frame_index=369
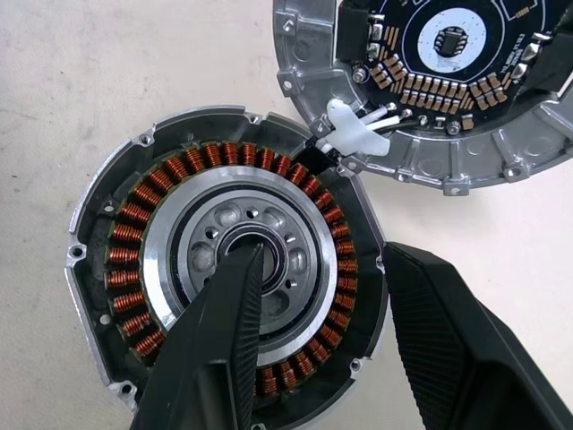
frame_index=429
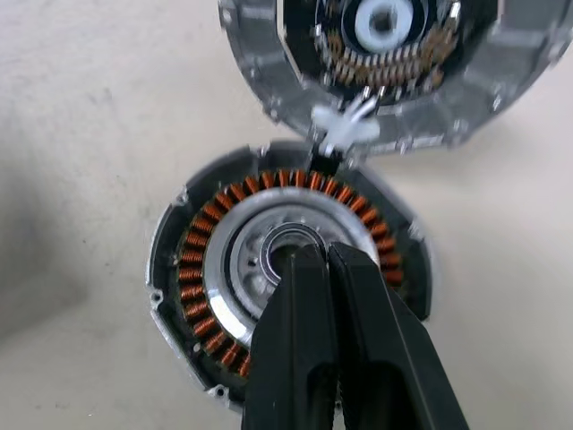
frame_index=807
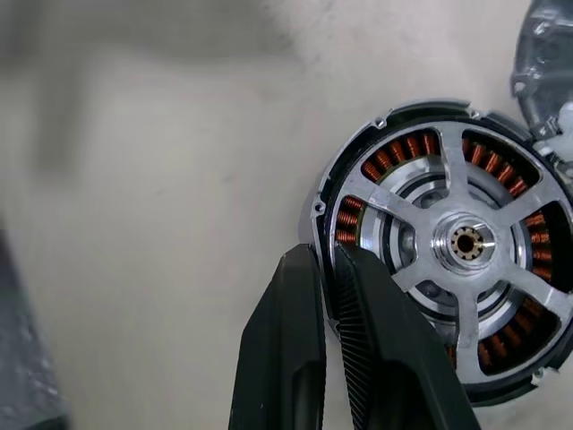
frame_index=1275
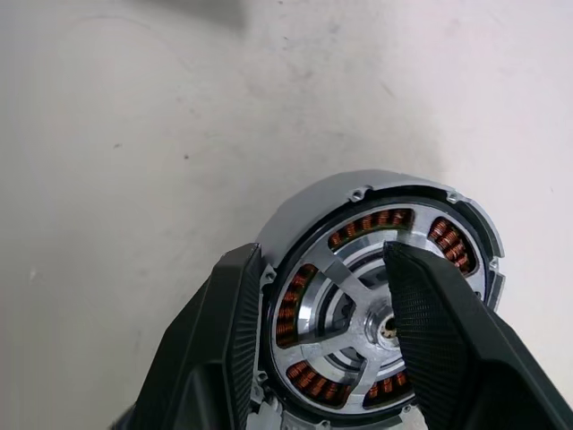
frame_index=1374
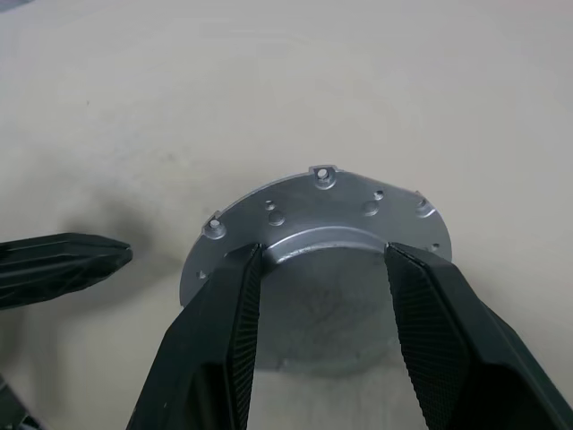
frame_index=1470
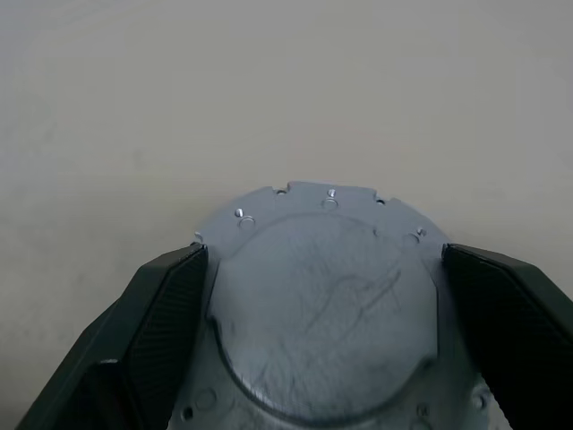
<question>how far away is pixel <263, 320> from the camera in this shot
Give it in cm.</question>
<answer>Approx. 8 centimetres.</answer>
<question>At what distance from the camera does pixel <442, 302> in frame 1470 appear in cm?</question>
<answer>Approx. 9 centimetres.</answer>
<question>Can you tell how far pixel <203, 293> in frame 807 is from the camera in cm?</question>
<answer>Approx. 12 centimetres.</answer>
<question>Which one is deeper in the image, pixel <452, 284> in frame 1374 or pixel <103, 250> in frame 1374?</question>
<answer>Pixel <103, 250> in frame 1374.</answer>
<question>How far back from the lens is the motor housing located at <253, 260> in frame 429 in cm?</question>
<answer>Approx. 12 centimetres.</answer>
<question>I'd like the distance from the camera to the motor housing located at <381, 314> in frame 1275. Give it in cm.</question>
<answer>Approx. 10 centimetres.</answer>
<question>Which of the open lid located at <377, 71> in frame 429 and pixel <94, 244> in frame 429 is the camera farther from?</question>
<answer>Pixel <94, 244> in frame 429.</answer>
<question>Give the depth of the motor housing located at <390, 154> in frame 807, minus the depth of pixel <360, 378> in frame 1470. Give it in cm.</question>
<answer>3 centimetres.</answer>
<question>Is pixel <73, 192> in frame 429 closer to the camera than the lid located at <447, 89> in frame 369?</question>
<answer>No.</answer>
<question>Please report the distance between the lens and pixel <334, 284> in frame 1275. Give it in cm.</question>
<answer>Approx. 10 centimetres.</answer>
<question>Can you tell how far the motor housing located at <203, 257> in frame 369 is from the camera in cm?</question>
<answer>Approx. 10 centimetres.</answer>
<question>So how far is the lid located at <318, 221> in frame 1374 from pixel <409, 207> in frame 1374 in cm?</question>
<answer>Approx. 3 centimetres.</answer>
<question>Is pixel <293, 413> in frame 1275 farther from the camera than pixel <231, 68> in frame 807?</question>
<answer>No.</answer>
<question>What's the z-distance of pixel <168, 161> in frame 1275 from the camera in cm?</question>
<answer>Approx. 12 centimetres.</answer>
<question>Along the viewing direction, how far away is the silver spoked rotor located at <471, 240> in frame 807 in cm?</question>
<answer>Approx. 10 centimetres.</answer>
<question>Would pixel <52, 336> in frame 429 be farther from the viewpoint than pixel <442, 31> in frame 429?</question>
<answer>Yes.</answer>
